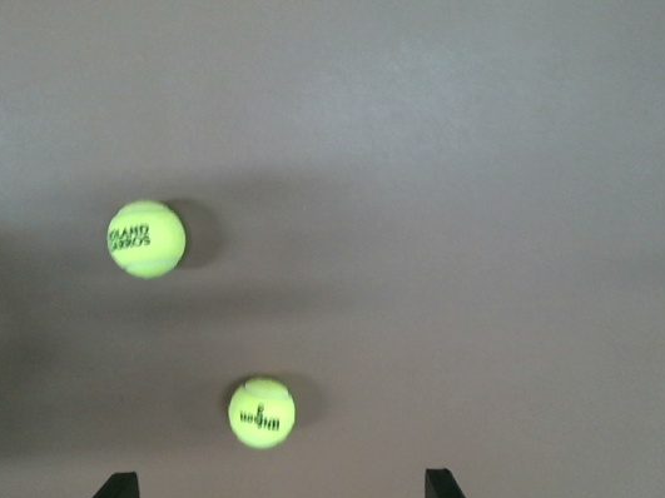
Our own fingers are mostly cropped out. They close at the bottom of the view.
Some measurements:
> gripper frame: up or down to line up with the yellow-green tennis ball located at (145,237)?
Go up.
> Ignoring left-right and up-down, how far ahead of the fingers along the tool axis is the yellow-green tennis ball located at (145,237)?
266 mm or so.
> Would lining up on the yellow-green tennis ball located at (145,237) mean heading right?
no
